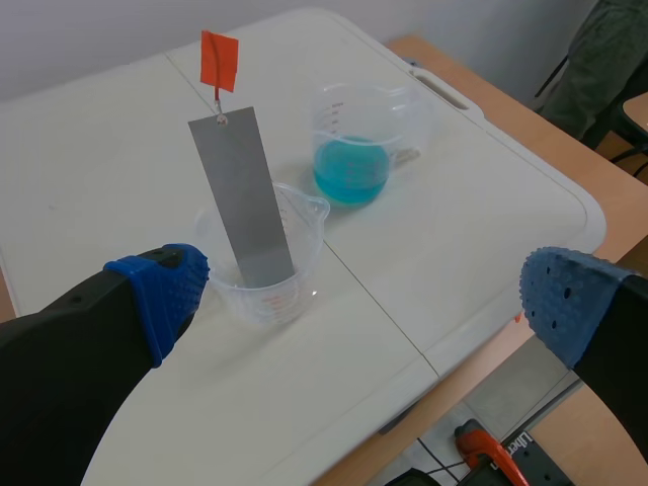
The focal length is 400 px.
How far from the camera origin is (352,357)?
312 millimetres

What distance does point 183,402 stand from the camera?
0.949 ft

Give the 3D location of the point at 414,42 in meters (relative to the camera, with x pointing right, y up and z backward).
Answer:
(0.213, 0.511, -0.965)

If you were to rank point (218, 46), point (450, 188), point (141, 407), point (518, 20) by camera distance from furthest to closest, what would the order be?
point (518, 20), point (450, 188), point (141, 407), point (218, 46)

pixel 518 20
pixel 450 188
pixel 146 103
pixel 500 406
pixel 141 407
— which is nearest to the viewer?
pixel 141 407

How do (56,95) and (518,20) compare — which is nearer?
(56,95)

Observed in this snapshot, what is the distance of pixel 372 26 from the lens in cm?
90.9

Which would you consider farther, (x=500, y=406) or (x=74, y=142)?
(x=500, y=406)

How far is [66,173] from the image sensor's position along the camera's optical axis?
0.411m

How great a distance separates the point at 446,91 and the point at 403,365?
0.371 m

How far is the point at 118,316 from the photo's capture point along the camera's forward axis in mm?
81

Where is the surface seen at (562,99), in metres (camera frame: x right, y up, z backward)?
(0.733, 0.472, -1.227)

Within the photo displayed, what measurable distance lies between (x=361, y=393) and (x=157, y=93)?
42.6cm

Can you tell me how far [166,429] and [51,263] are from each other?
0.618 feet

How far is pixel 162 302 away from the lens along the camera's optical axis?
9.5 centimetres

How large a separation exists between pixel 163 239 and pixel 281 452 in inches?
8.45

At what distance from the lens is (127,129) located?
451mm

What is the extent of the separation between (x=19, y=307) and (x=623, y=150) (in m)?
1.636

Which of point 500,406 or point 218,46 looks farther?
point 500,406

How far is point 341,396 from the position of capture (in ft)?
0.969

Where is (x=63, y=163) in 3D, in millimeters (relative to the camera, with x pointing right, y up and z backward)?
(-280, 93, -419)

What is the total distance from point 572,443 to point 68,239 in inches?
23.55

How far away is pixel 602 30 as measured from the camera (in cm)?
106.1
